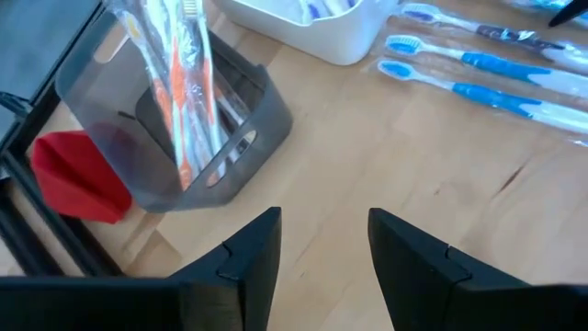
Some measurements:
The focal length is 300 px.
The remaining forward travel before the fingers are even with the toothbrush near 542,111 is 13cm.
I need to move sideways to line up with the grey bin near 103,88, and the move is 22cm to the left.
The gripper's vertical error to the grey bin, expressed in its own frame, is 3cm up.
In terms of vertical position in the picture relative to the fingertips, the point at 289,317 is further down.
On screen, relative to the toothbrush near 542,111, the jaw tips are lower.
